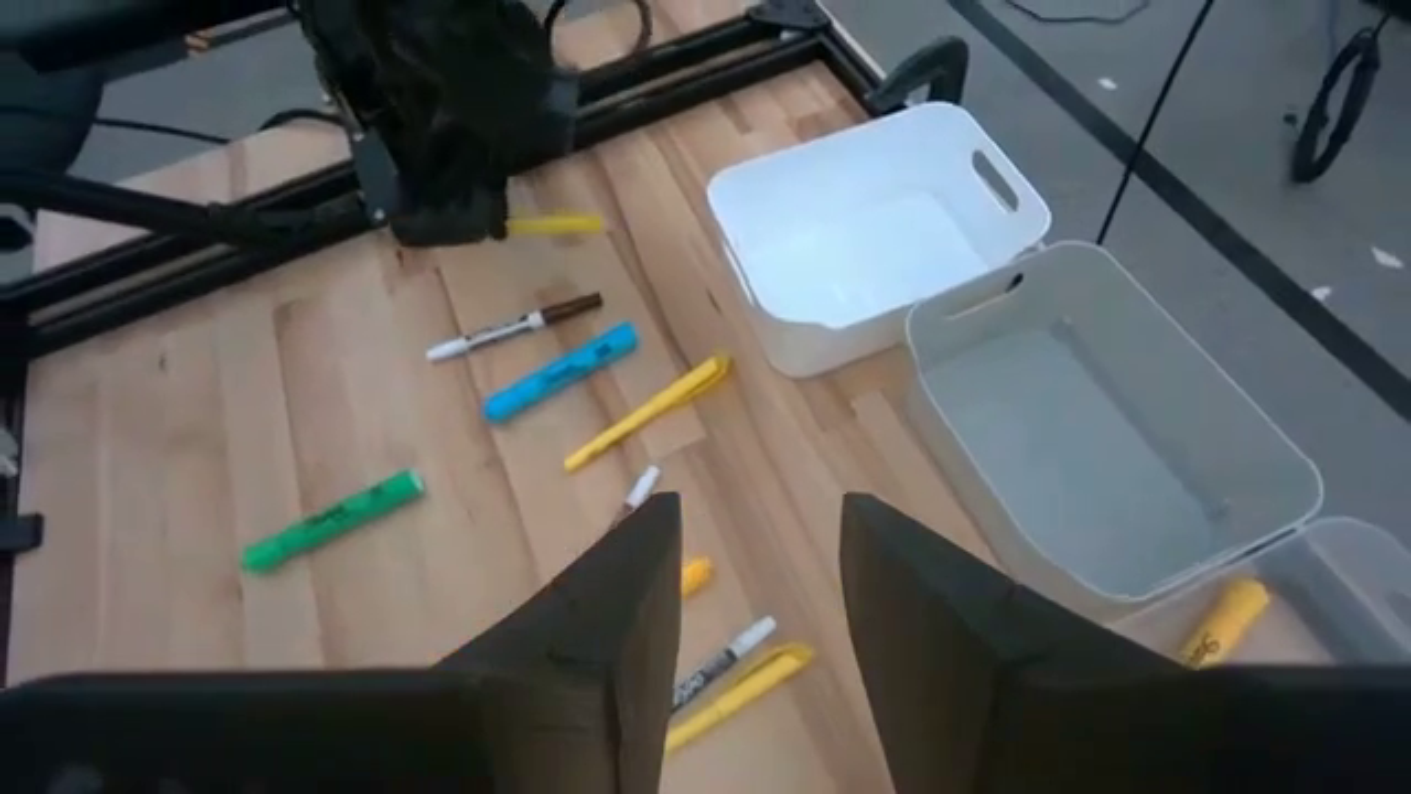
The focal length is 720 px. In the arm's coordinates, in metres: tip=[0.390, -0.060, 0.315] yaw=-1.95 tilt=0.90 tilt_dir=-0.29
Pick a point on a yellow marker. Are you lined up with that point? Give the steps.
Yellow marker: pixel (1224, 618)
Spot straight below the gripper: (785, 740)
Gap right in the picture ≈ 0.237 m
Gap up in the picture ≈ 0.054 m
Picture right, in the arm's axes = (cos(yaw), sin(yaw)) = (cos(-1.95), sin(-1.95)) = (-0.370, -0.929)
Picture up, in the arm's axes = (-sin(yaw), cos(yaw)) = (0.929, -0.370)
Move = gap right * picture right + gap up * picture up = 0.237 * (-0.370, -0.929) + 0.054 * (0.929, -0.370) = (-0.038, -0.240) m
Goal = tip + move = (0.390, -0.060) + (-0.038, -0.240) = (0.352, -0.300) m
Length of the move = sqrt((-0.038)^2 + (-0.240)^2) = 0.243 m
Lined up (within 0.02 m)? 0.243 >= 0.02, so no
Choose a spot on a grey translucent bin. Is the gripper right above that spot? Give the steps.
Grey translucent bin: pixel (1092, 444)
Spot straight below the gripper: (785, 740)
Gap right in the picture ≈ 0.204 m
Gap up in the picture ≈ 0.167 m
Picture right, in the arm's axes = (cos(yaw), sin(yaw)) = (cos(-1.95), sin(-1.95)) = (-0.370, -0.929)
Picture up, in the arm's axes = (-sin(yaw), cos(yaw)) = (0.929, -0.370)
Move = gap right * picture right + gap up * picture up = 0.204 * (-0.370, -0.929) + 0.167 * (0.929, -0.370) = (0.080, -0.251) m
Goal = tip + move = (0.390, -0.060) + (0.080, -0.251) = (0.470, -0.311) m
Length of the move = sqrt(0.080^2 + (-0.251)^2) = 0.263 m
Lined up (within 0.02 m)? 0.263 >= 0.02, so no
